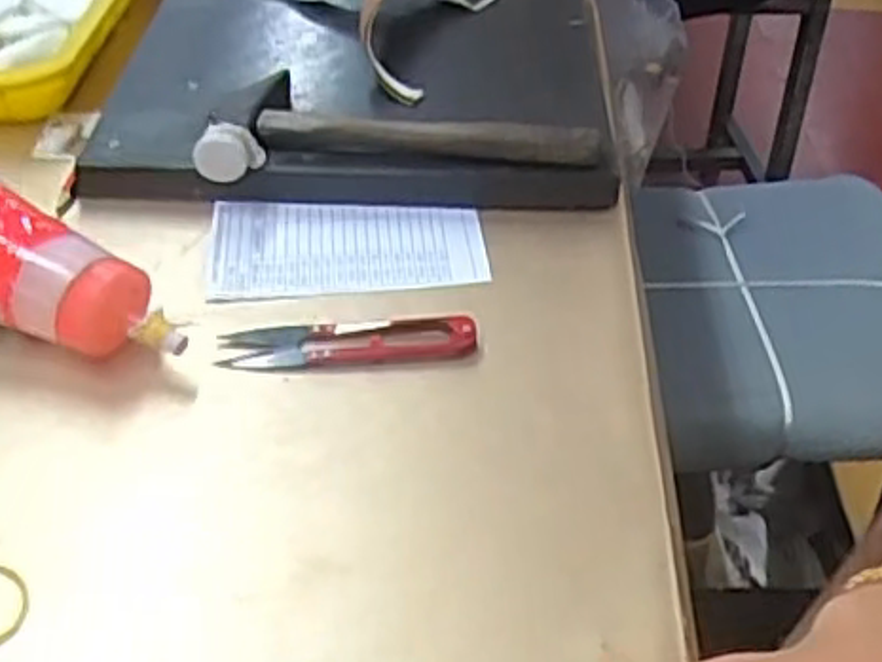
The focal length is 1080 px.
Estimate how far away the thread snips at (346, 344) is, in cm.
51.1
